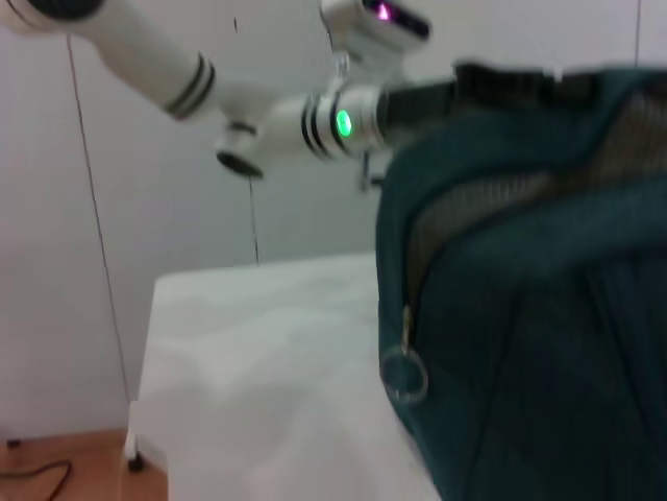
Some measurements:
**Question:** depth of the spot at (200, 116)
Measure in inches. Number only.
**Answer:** 22.2

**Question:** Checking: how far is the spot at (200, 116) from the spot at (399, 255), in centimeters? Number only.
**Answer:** 29.8

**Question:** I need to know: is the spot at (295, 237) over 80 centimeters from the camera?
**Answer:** yes

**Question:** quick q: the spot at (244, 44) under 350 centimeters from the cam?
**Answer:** yes

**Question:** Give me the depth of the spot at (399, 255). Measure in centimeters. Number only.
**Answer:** 34.4

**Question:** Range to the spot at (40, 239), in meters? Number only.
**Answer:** 1.516

